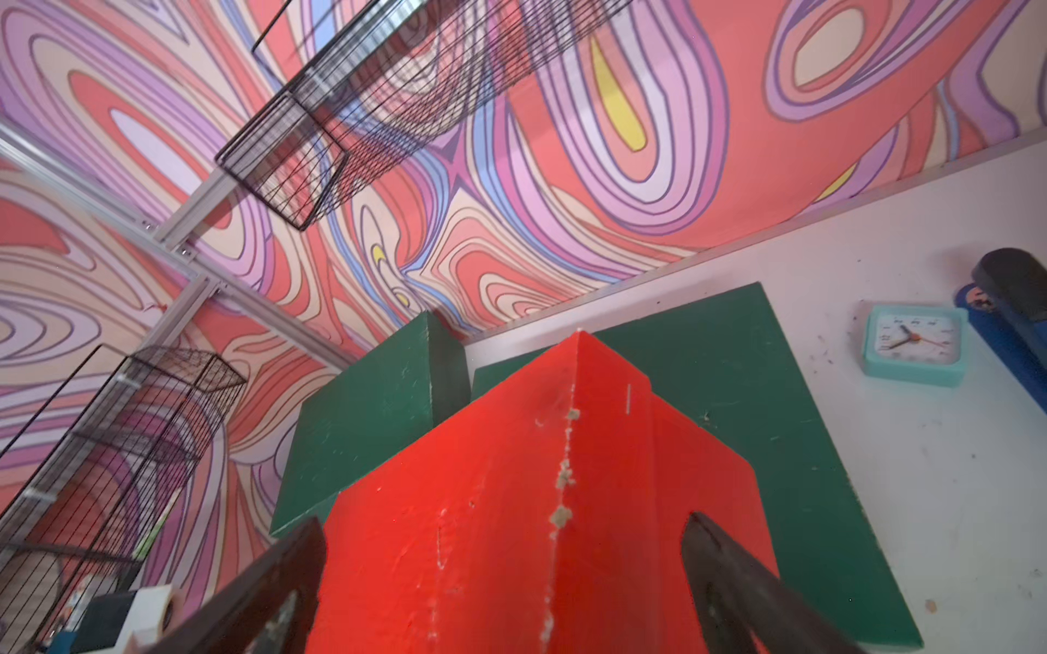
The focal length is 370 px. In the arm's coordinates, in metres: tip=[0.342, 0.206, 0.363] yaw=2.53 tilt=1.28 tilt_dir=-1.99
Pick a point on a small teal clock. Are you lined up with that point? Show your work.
Small teal clock: at (914, 337)
Where the gripper would land if lowered vertically: (537, 550)
Offset right in the image ~ 0.232 m
Offset up in the image ~ 0.200 m
Image right, in the arm's axes = (cos(yaw), sin(yaw)) = (cos(2.53), sin(2.53)) = (-0.819, 0.574)
Image up, in the arm's axes = (-sin(yaw), cos(yaw)) = (-0.574, -0.819)
Move = offset right * image right + offset up * image up = 0.232 * (-0.819, 0.574) + 0.200 * (-0.574, -0.819) = (-0.305, -0.031) m
Goal = tip + move = (0.342, 0.206) + (-0.305, -0.031) = (0.037, 0.175) m
Length of the move = sqrt((-0.305)**2 + (-0.031)**2) = 0.307 m
Lined up (within 0.02 m)? 0.307 >= 0.02, so no
